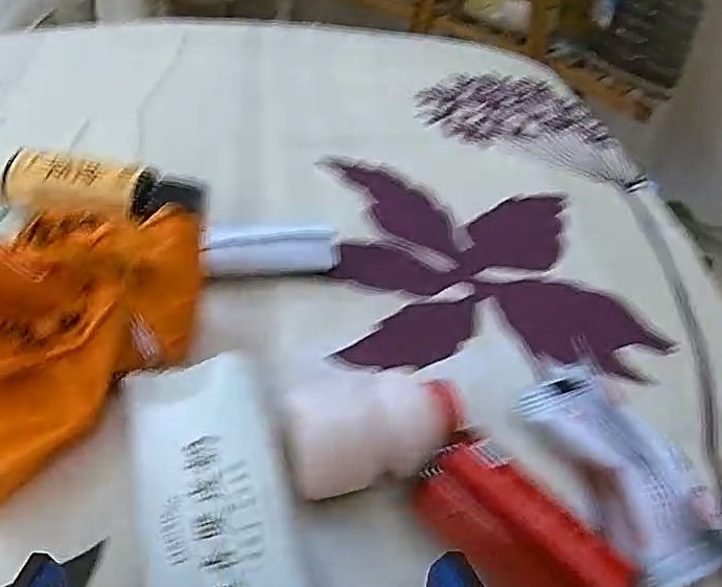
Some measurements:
dist the spot at pixel (170, 254) to the spot at pixel (37, 17) (centimeters): 94
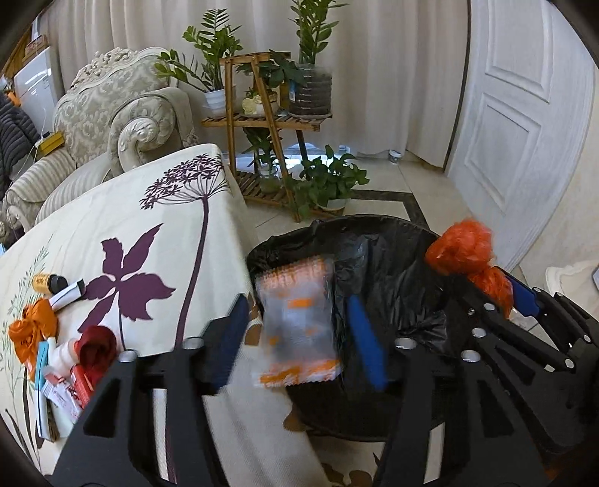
dist the spot at pixel (262, 149) to the spot at pixel (426, 67) (centimeters): 117
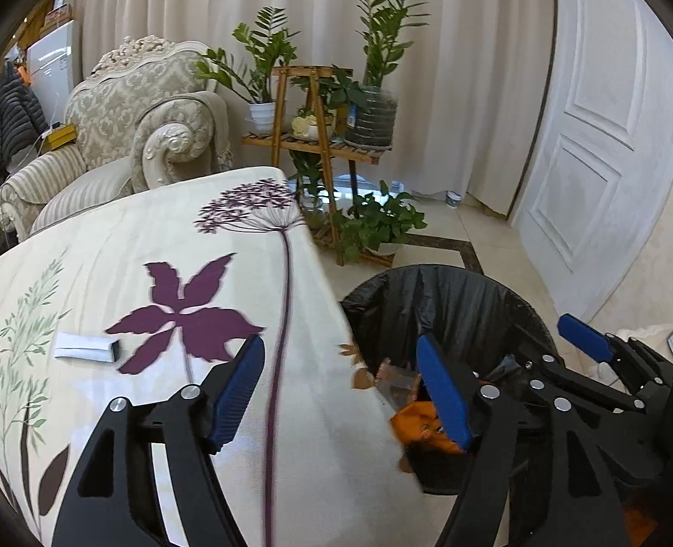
dist the spot at pixel (486, 363) to the spot at pixel (427, 360) (centimeters): 27
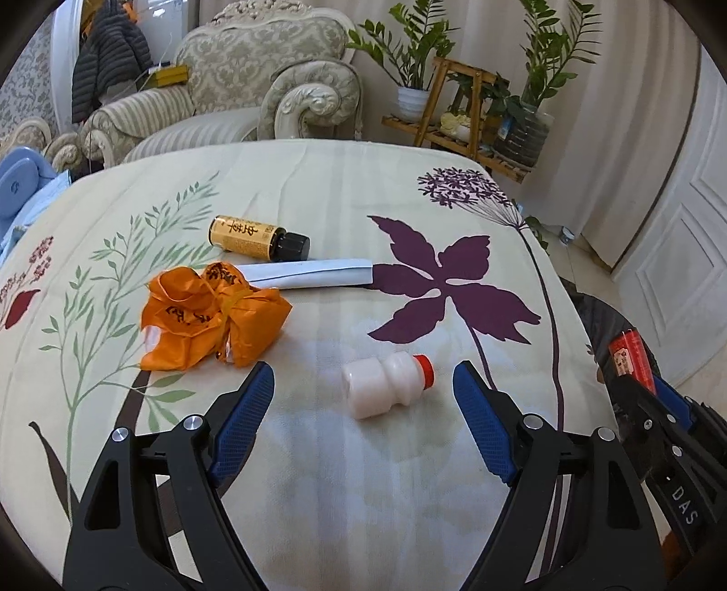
dist the spot at pixel (475, 502) to the spot at pixel (332, 425) (centimeters): 8
